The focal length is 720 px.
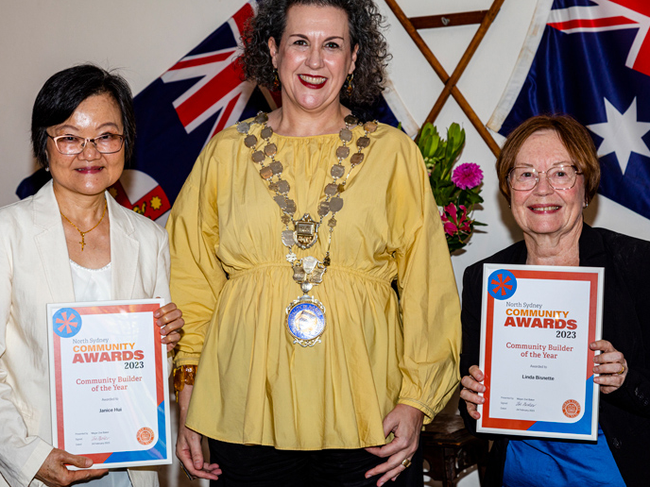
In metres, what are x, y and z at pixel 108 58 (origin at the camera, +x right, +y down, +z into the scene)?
(-1.03, -0.88, 3.42)

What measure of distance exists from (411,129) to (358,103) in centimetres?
90

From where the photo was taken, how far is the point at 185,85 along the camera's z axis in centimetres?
323

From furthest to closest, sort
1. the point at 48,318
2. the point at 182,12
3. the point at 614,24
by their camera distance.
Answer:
the point at 182,12 → the point at 614,24 → the point at 48,318

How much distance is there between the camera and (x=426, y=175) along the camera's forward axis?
1.83 metres

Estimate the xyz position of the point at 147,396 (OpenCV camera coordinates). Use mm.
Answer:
(-407, 353, 1654)

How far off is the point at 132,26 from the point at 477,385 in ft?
8.21

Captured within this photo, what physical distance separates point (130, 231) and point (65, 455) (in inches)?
22.3

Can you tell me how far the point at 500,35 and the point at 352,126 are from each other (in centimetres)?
124

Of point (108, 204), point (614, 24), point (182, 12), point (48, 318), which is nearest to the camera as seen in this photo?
point (48, 318)

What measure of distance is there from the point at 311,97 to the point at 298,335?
0.59 meters

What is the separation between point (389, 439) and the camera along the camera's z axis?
1.73 meters

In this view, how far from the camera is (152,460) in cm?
165

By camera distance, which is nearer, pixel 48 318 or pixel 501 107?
pixel 48 318

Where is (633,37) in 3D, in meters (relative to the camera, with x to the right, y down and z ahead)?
(1.10, -0.74, 2.58)

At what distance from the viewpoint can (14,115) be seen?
3.57 m

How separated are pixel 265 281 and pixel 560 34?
1.64 metres

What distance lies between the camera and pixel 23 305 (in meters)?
1.64

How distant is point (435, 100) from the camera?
293 cm

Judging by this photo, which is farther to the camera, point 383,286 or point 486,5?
point 486,5

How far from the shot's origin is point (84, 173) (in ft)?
5.74

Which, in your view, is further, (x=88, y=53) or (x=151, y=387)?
(x=88, y=53)

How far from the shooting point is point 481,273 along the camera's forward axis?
6.26 ft
